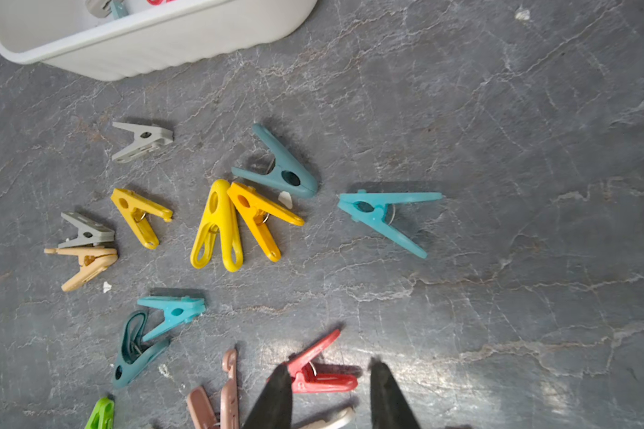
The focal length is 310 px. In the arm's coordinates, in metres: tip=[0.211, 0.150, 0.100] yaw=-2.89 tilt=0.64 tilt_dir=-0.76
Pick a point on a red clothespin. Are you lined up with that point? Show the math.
Red clothespin: at (307, 381)
Spot straight below the gripper: (384, 314)
Error right in the picture ≈ -0.043 m
Error up in the picture ≈ -0.038 m
Picture right, in the arm's axes = (cos(yaw), sin(yaw)) = (cos(-2.89), sin(-2.89)) = (-0.969, -0.249)
Picture up, in the arm's axes = (-sin(yaw), cos(yaw)) = (0.249, -0.969)
Move = error right × picture right + error up × picture up = -0.043 × (-0.969, -0.249) + (-0.038) × (0.249, -0.969) = (0.032, 0.048) m
New position = tip + move = (0.211, 0.150) + (0.032, 0.048) = (0.243, 0.198) m
Length of the move = √(0.032² + 0.048²) = 0.058 m
Lined up (within 0.02 m)? 0.058 ≥ 0.02, so no
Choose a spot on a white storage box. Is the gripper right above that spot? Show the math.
White storage box: at (246, 6)
Spot straight below the gripper: (384, 314)
Error right in the picture ≈ -0.058 m
Error up in the picture ≈ 0.152 m
Picture right, in the arm's axes = (cos(yaw), sin(yaw)) = (cos(-2.89), sin(-2.89)) = (-0.969, -0.249)
Picture up, in the arm's axes = (-sin(yaw), cos(yaw)) = (0.249, -0.969)
Move = error right × picture right + error up × picture up = -0.058 × (-0.969, -0.249) + 0.152 × (0.249, -0.969) = (0.094, -0.133) m
New position = tip + move = (0.211, 0.150) + (0.094, -0.133) = (0.305, 0.017) m
Length of the move = √(0.094² + (-0.133)²) = 0.163 m
Lined up (within 0.02 m)? 0.163 ≥ 0.02, so no
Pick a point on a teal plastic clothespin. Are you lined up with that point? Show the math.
Teal plastic clothespin: at (365, 205)
Spot straight below the gripper: (384, 314)
Error right in the picture ≈ -0.009 m
Error up in the picture ≈ 0.059 m
Picture right, in the arm's axes = (cos(yaw), sin(yaw)) = (cos(-2.89), sin(-2.89)) = (-0.969, -0.249)
Picture up, in the arm's axes = (-sin(yaw), cos(yaw)) = (0.249, -0.969)
Move = error right × picture right + error up × picture up = -0.009 × (-0.969, -0.249) + 0.059 × (0.249, -0.969) = (0.023, -0.055) m
New position = tip + move = (0.211, 0.150) + (0.023, -0.055) = (0.234, 0.095) m
Length of the move = √(0.023² + (-0.055)²) = 0.060 m
Lined up (within 0.02 m)? 0.060 ≥ 0.02, so no
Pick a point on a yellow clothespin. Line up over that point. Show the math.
Yellow clothespin: at (255, 207)
Spot straight below the gripper: (384, 314)
Error right in the picture ≈ -0.078 m
Error up in the picture ≈ 0.058 m
Picture right, in the arm's axes = (cos(yaw), sin(yaw)) = (cos(-2.89), sin(-2.89)) = (-0.969, -0.249)
Picture up, in the arm's axes = (-sin(yaw), cos(yaw)) = (0.249, -0.969)
Move = error right × picture right + error up × picture up = -0.078 × (-0.969, -0.249) + 0.058 × (0.249, -0.969) = (0.090, -0.037) m
New position = tip + move = (0.211, 0.150) + (0.090, -0.037) = (0.301, 0.113) m
Length of the move = √(0.090² + (-0.037)²) = 0.097 m
Lined up already (within 0.02 m)? 0.097 ≥ 0.02, so no
